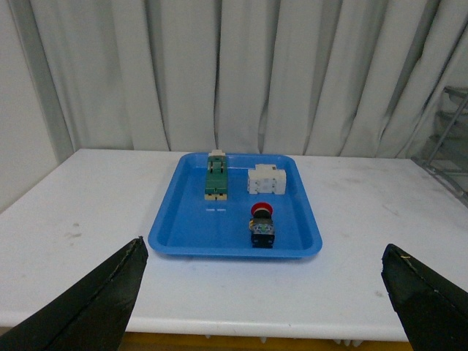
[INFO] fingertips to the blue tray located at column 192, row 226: 16.5 inches
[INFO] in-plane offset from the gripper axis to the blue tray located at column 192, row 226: 3.1 inches left, then 10.1 inches down
